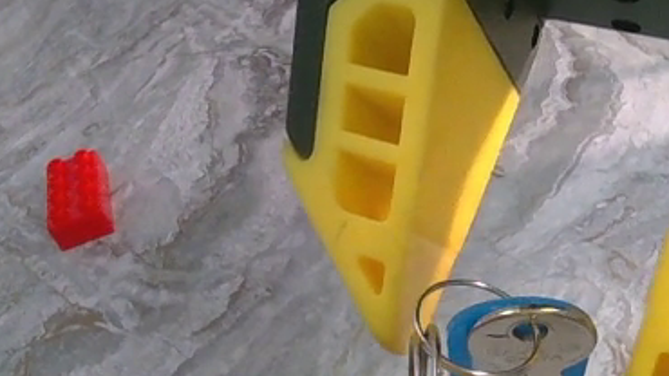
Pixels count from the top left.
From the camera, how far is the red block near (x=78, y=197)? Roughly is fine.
41 cm
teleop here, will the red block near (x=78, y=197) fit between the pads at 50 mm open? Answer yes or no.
yes
